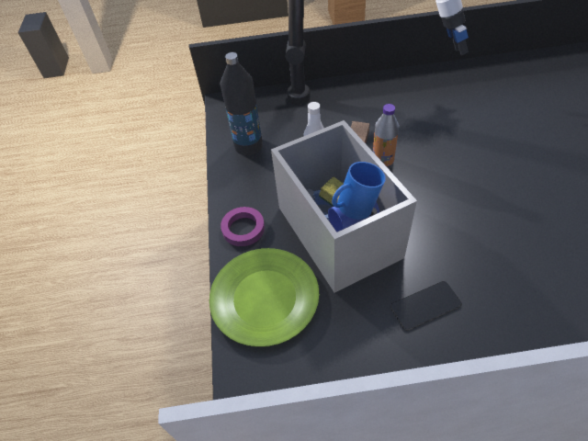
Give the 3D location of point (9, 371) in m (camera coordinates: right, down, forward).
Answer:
(-1.023, 0.544, 1.700)

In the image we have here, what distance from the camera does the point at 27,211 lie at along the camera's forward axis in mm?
2168

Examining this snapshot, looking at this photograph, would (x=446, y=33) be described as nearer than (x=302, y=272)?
No

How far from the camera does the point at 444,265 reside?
1149 millimetres

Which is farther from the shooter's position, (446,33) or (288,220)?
(446,33)

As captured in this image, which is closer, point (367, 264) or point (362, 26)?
point (367, 264)

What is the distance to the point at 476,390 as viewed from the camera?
28.41 inches

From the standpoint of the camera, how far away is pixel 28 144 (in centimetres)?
245.5

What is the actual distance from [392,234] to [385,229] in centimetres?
4.3

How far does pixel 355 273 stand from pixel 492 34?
1.04 metres

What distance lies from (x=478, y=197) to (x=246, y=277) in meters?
0.65

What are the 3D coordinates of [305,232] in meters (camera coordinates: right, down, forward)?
(0.028, 0.030, 1.144)

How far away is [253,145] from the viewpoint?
4.607ft

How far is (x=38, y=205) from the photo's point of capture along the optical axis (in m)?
2.19

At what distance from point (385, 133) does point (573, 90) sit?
2.396 ft

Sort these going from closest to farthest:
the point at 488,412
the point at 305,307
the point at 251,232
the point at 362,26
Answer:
the point at 488,412 → the point at 305,307 → the point at 251,232 → the point at 362,26

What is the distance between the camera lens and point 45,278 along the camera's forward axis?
193.6 cm

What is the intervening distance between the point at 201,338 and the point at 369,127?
0.96 m

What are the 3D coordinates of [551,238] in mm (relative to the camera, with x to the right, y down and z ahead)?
(642, 45, 1177)

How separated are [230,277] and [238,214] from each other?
7.50 inches

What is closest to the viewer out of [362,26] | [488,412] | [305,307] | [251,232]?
[488,412]

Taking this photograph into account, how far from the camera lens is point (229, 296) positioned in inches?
44.43

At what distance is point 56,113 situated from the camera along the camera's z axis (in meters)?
2.60
